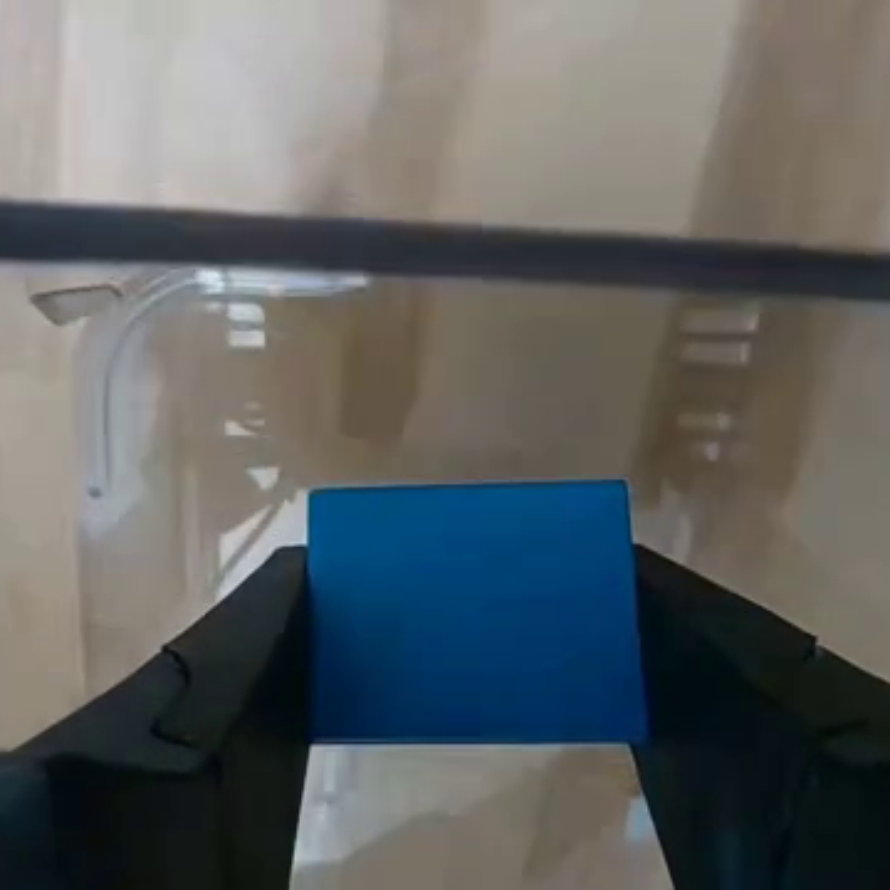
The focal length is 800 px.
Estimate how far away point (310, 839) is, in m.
0.160
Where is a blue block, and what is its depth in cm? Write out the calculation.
Pixel: (470, 577)
Endpoints: (475, 486), (479, 743)
Size in pixels = sqrt((479 - 475)^2 + (743 - 486)^2) = 257 px
Actual size ≈ 2.9 cm
Distance from the camera = focal length * actual size / size in pixels = 800 * 2.9 / 257 = 9.0 cm
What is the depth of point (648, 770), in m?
0.083
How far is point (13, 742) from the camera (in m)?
0.157
